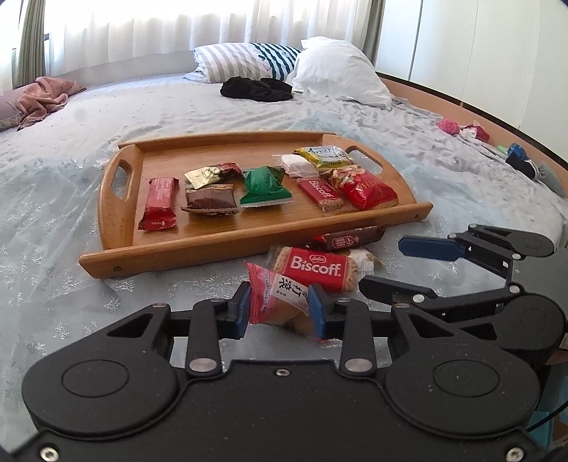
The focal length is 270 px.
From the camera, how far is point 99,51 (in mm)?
1041

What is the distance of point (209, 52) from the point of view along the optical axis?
1.05 m

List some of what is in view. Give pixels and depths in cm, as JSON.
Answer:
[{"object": "bed", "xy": [178, 107], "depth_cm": 63.0}, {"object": "nearby tray", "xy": [117, 210], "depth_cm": 21.7}]

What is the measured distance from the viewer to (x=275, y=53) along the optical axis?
1.20 m

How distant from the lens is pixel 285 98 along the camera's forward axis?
2.683 feet

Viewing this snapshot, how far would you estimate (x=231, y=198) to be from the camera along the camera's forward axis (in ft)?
0.83

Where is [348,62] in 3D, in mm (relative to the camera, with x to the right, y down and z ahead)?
(285, -697, 970)

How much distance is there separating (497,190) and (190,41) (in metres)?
1.68

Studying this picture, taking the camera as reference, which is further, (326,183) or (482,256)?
(326,183)

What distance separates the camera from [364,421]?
4.1 cm

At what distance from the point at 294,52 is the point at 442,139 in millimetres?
1006

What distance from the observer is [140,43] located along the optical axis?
3.720 feet

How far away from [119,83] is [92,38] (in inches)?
16.36

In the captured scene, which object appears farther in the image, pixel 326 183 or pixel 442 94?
pixel 442 94

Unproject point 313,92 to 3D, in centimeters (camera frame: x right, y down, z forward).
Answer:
(13.1, -55.4, 101.4)

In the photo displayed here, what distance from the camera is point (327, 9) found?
4.499 ft

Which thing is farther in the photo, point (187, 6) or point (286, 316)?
point (187, 6)

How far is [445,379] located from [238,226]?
22.0cm
